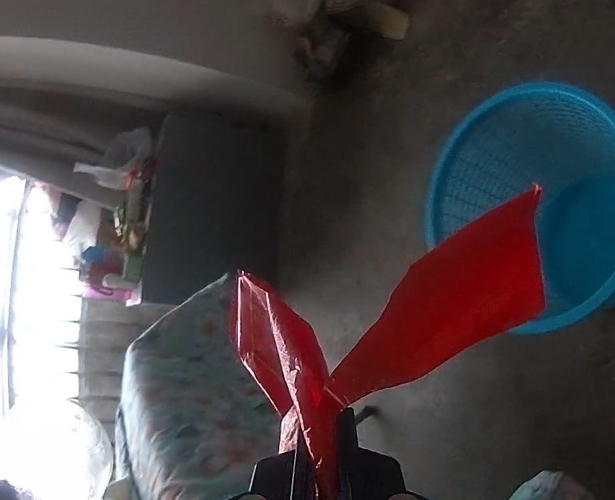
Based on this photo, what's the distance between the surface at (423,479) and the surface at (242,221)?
35.3 inches or so.

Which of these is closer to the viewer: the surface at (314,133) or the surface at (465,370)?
I'd say the surface at (465,370).

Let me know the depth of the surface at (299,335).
Maybe 5.1 inches.

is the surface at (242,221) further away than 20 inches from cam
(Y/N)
Y

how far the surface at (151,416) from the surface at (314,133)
That's roughly 37.9 inches.

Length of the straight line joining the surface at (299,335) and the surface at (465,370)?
They're about 23.2 inches apart.

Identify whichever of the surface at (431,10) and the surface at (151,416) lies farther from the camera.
It's the surface at (431,10).

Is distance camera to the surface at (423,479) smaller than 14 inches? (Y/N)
N

